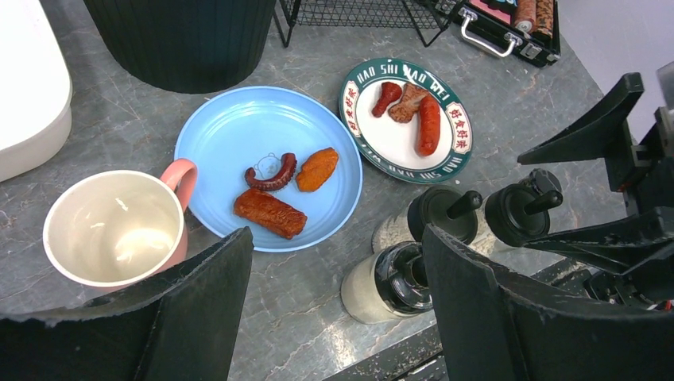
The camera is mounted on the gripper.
<question>Imagine someone sliding the cup over to the blue plate seen at 231,143. Right or left, in the image?</question>
<answer>right</answer>
<question>Suppose the gripper extends 9 centimetres forward. Do the fingertips end up short of the point level with the blue plate seen at 231,143?</question>
<answer>yes</answer>
<question>Would the fingertips overshoot the cup if the gripper advanced 4 centimetres?</question>
<answer>no</answer>
<question>Which way, up or down in the image, would the cup have to slide to end up at the blue plate seen at 231,143?</question>
<answer>up</answer>
